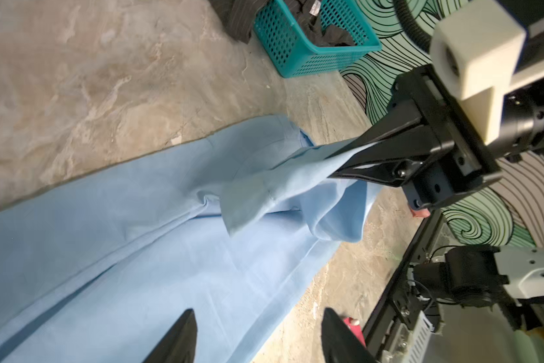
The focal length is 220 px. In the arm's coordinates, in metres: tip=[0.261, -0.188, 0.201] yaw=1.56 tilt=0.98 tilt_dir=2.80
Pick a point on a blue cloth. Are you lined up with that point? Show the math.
Blue cloth: pixel (79, 271)
Going straight down, the gripper lands at: (180, 308)
Error right in the image ≈ -0.101 m
Error up in the image ≈ 0.032 m
Image right, in the arm's axes = (cos(yaw), sin(yaw)) = (cos(1.56), sin(1.56)) = (0.011, 1.000)
Image up, in the arm's axes = (-sin(yaw), cos(yaw)) = (-1.000, 0.011)
Move = error right × image right + error up × image up = -0.101 × (0.011, 1.000) + 0.032 × (-1.000, 0.011) = (-0.033, -0.101) m
Goal = tip + move = (0.261, -0.188) + (-0.033, -0.101) = (0.228, -0.289) m
Length of the move = √((-0.033)² + (-0.101)²) = 0.106 m
Lined up (within 0.02 m)? 0.106 ≥ 0.02, so no
